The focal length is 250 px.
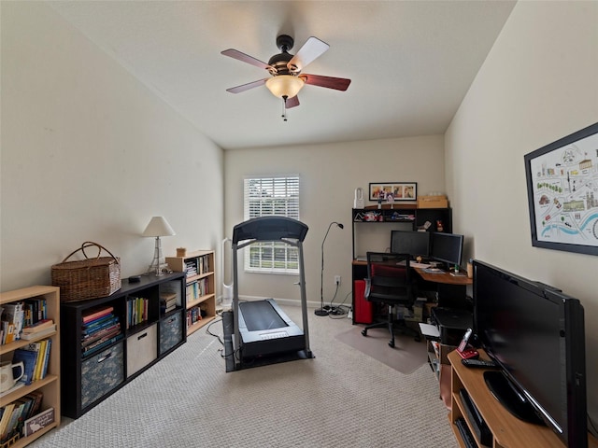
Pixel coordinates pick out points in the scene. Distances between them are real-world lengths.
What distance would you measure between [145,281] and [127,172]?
1.13m

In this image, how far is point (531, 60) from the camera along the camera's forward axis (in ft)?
4.91

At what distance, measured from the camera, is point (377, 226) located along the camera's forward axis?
3979mm

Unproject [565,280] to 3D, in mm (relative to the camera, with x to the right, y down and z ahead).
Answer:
(1356, 287, 1269)

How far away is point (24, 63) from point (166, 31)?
0.98m

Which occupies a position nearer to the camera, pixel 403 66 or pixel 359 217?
pixel 403 66

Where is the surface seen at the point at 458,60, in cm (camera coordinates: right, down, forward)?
(139, -143, 217)

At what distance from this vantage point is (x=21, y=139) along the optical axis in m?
1.72

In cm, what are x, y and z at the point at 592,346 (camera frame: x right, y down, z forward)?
(133, 56, 113)

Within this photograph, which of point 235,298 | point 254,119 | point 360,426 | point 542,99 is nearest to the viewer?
point 542,99

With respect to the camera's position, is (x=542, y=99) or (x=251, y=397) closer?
(x=542, y=99)

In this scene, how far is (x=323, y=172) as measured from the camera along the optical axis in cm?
421

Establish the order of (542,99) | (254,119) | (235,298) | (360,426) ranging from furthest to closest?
(254,119) → (235,298) → (360,426) → (542,99)

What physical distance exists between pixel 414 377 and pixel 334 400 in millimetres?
809

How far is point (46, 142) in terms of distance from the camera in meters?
1.87

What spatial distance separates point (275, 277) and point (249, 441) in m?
2.85

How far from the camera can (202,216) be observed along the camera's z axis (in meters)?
3.90

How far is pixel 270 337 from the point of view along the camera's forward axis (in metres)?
2.60

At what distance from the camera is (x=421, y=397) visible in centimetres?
199

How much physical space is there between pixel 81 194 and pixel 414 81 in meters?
3.24

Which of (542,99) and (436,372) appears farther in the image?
(436,372)

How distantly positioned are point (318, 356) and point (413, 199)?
8.79 feet

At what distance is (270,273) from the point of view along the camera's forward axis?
4.40m
